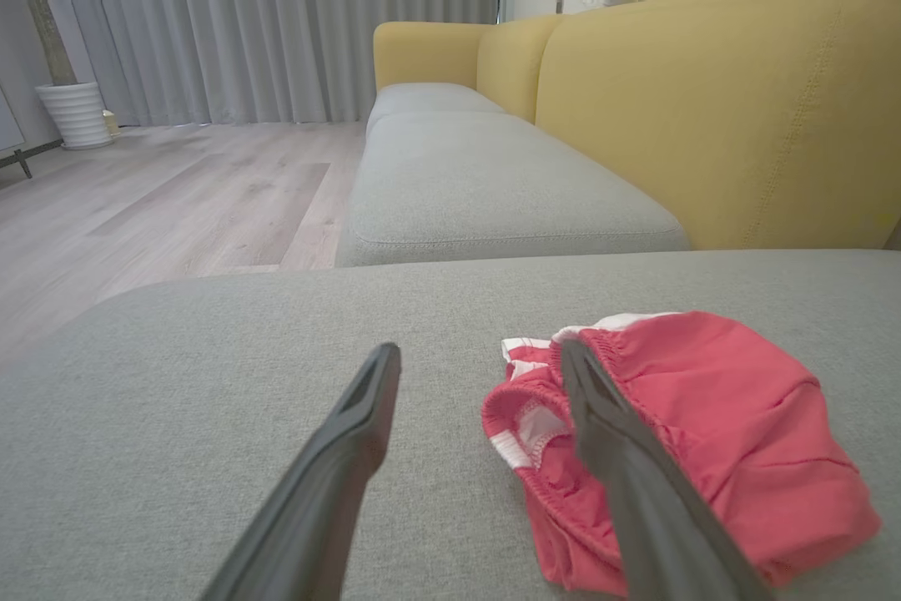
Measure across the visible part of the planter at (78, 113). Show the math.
Actual size ≈ 28.4 cm
Edge pixels: (53, 120), (103, 107)
Size in pixels = √((103 - 53)² + (120 - 107)²) = 52 px
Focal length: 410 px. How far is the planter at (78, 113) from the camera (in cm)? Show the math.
Distance from the camera = focal length × actual size / size in pixels = 410 × 28.4 / 52 = 223.9 cm
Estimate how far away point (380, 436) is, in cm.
8.4
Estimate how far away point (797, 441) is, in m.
0.17
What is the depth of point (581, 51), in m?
1.10
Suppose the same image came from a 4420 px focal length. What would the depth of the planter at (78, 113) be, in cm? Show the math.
Distance from the camera = focal length × actual size / size in pixels = 4420 × 28.4 / 52 = 2414.0 cm
